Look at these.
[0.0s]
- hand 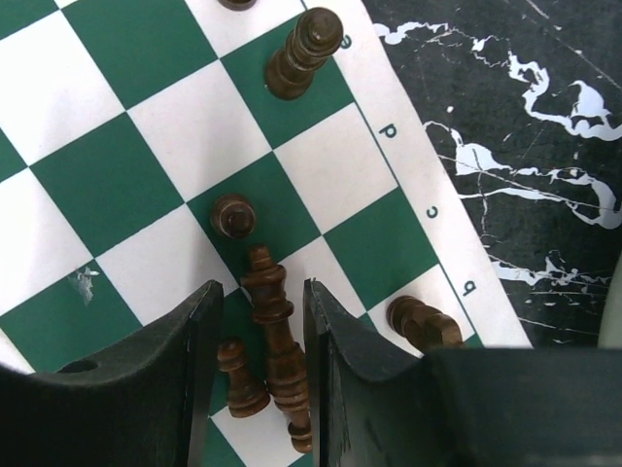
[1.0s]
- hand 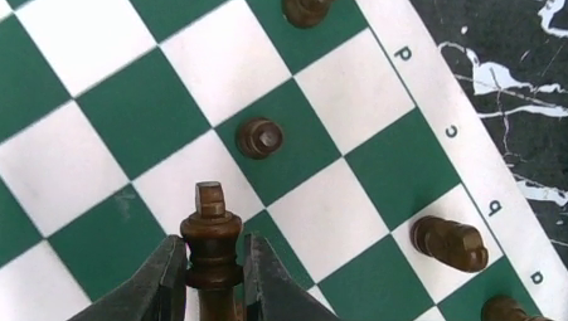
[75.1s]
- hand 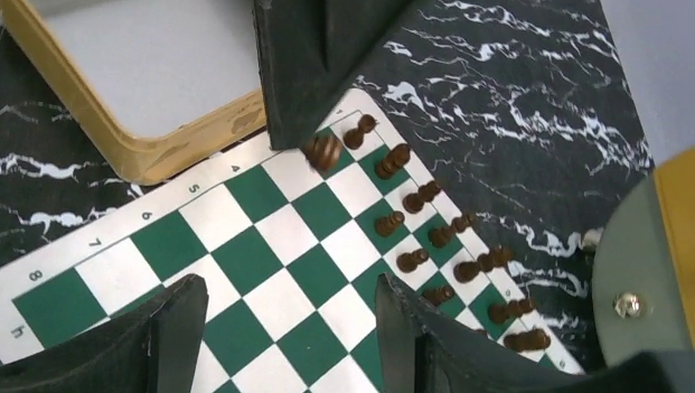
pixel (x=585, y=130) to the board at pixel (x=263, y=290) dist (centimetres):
43
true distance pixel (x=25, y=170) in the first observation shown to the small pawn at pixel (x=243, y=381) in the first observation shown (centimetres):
10
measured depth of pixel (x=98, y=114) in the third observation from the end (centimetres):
14
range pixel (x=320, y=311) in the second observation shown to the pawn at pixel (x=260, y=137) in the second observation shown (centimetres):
10
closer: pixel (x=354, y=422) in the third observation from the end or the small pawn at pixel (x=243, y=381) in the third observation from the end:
pixel (x=354, y=422) in the third observation from the end
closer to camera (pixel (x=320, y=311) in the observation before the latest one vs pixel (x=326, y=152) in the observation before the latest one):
pixel (x=320, y=311) in the observation before the latest one
